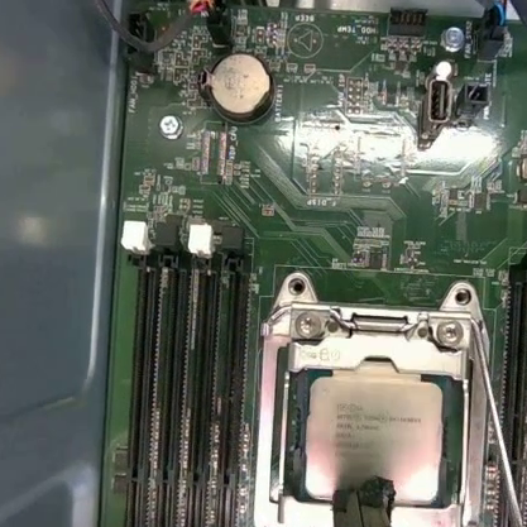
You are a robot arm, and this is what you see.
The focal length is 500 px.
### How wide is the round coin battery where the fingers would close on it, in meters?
0.023 m.

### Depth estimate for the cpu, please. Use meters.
0.162 m.

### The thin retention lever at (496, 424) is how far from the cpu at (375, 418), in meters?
0.042 m.

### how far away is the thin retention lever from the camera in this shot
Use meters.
0.168 m.

